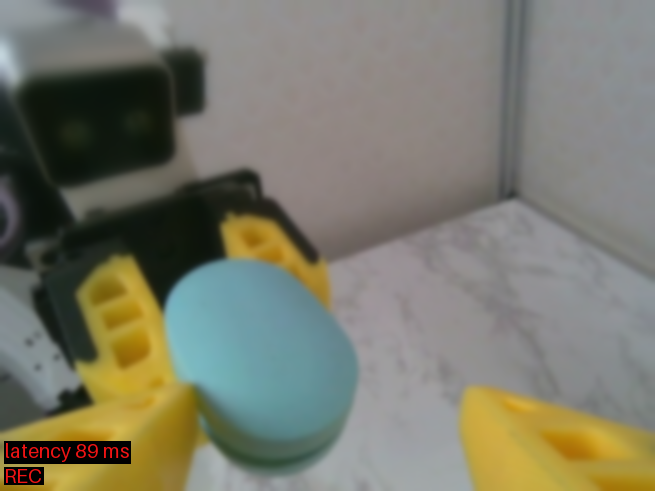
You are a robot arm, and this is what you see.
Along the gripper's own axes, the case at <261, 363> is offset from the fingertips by 16 mm left, 7 mm up and 5 mm forward.
